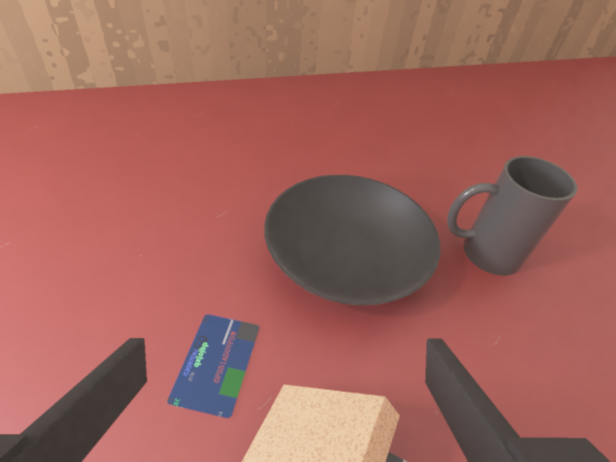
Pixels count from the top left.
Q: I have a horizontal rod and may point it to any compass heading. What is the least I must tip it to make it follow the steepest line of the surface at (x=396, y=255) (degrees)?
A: 26
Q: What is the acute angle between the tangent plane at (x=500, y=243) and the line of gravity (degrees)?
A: 0
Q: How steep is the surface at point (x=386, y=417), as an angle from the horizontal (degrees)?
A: 49
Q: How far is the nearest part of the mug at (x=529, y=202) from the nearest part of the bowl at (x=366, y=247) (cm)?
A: 1.5
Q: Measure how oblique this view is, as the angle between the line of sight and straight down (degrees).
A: 44
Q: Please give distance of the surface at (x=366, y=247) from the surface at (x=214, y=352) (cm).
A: 19.8
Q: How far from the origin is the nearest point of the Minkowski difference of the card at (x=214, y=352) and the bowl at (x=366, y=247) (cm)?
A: 5.3
